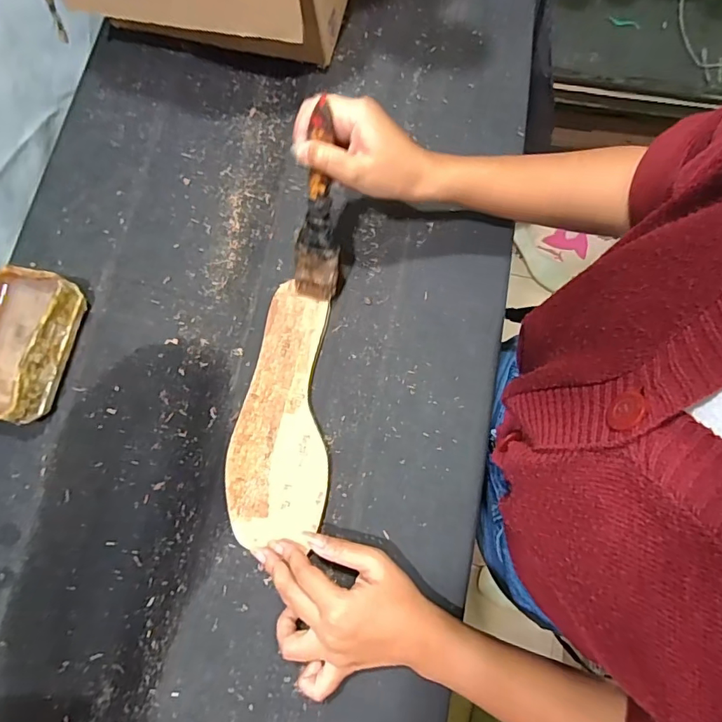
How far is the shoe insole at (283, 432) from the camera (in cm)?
40.7
